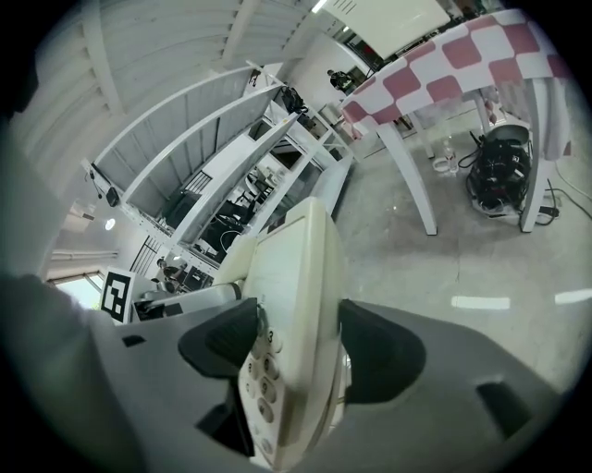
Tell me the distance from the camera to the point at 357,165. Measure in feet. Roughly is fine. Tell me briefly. It's about 6 feet away.
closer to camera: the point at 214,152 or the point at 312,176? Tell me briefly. The closer one is the point at 214,152.
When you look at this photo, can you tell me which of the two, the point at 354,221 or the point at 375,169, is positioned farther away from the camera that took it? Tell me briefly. That would be the point at 375,169.
